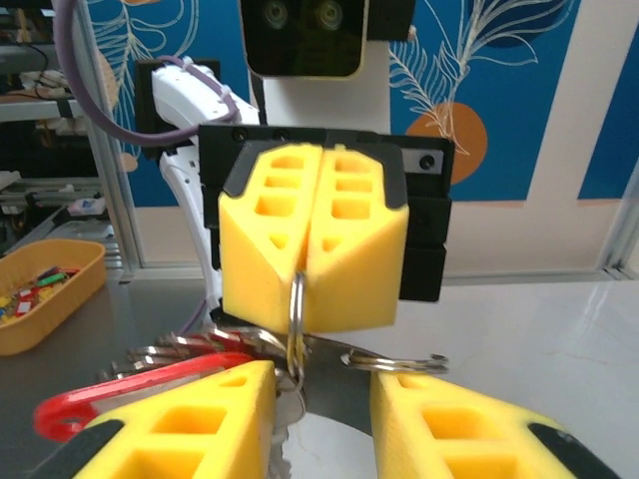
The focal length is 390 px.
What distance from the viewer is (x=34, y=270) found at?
71.9 centimetres

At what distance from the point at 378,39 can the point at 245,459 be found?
0.438ft

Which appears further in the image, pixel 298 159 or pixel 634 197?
pixel 634 197

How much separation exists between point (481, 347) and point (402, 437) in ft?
1.976

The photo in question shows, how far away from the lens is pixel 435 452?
57mm

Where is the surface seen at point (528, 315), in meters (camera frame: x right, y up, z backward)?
(0.362, -0.131, -0.669)

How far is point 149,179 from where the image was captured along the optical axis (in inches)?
27.81

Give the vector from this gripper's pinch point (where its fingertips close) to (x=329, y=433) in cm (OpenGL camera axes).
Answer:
(1.4, -20.0, -37.6)

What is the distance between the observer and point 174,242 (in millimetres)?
770

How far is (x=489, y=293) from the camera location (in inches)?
28.42

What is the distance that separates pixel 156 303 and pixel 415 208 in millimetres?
627

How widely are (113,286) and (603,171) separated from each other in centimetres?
96.9

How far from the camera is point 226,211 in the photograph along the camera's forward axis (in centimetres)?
9.7

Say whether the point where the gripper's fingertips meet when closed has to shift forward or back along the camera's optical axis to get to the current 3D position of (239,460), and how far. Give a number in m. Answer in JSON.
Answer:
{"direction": "back", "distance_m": 0.035}

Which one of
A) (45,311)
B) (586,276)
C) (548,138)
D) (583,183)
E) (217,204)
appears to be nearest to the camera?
(217,204)

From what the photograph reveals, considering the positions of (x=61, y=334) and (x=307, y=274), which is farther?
(x=61, y=334)

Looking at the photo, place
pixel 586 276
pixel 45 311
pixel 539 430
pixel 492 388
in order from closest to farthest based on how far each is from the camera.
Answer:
pixel 539 430
pixel 492 388
pixel 45 311
pixel 586 276

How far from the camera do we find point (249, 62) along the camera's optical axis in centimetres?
13.6

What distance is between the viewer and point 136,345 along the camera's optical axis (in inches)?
23.17

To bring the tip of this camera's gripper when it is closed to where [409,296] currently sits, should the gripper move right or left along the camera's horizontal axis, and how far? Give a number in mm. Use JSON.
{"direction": "right", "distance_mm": 36}

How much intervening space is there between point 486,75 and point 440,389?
0.712m

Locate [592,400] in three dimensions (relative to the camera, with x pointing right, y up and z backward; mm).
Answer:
(366, -215, -517)

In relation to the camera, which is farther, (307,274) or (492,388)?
(492,388)

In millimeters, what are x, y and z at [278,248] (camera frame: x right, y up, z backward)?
(-9, -2, -91)

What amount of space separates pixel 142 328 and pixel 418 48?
63.5 cm

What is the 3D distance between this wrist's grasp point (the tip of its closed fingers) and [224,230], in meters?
0.044

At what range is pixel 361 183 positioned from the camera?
11.2cm
